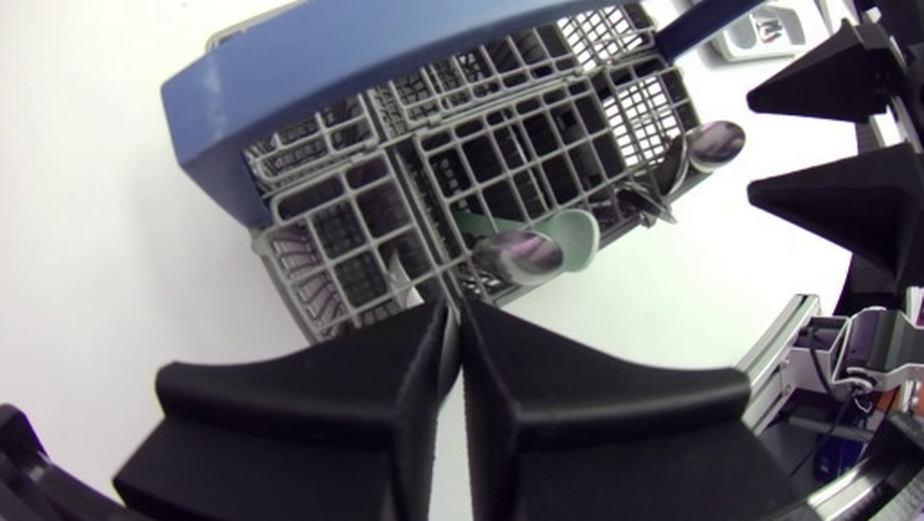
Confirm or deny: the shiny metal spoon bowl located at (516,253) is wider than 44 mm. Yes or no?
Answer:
no
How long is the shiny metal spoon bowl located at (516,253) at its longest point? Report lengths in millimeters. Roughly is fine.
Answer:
It's 32 mm long.
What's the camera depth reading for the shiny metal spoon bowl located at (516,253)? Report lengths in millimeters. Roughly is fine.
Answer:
Close to 134 mm.
